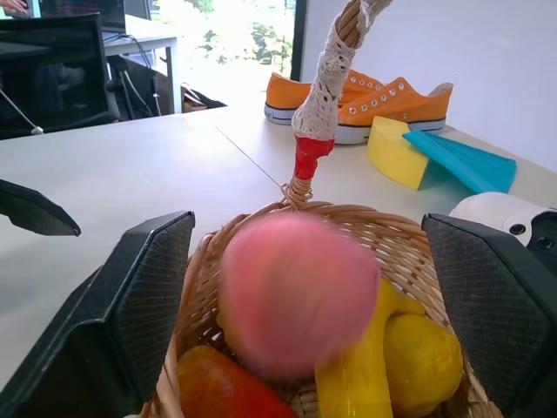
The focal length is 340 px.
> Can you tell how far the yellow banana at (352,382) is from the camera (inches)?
6.5 in.
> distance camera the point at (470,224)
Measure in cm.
8.7 cm.
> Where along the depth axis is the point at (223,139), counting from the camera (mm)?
561 mm.
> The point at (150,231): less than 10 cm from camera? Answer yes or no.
Yes.
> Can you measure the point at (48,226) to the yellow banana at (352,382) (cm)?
20.5 cm.
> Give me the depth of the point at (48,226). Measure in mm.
220 mm.
